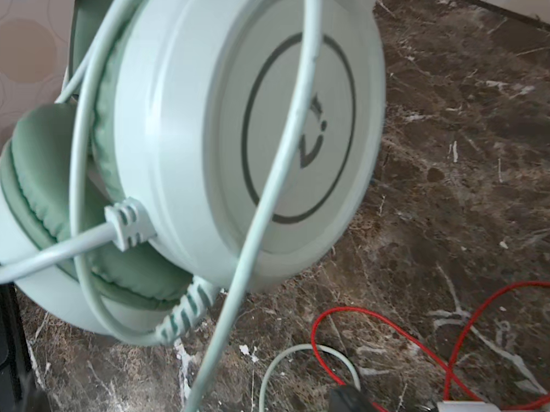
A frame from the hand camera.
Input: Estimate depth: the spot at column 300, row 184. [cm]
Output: 11.3cm
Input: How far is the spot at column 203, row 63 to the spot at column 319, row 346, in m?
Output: 0.318m
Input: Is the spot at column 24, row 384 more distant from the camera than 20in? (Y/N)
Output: N
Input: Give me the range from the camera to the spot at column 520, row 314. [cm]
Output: 35.9cm
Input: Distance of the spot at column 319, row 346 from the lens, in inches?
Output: 14.0in
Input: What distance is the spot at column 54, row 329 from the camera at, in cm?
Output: 40.0cm
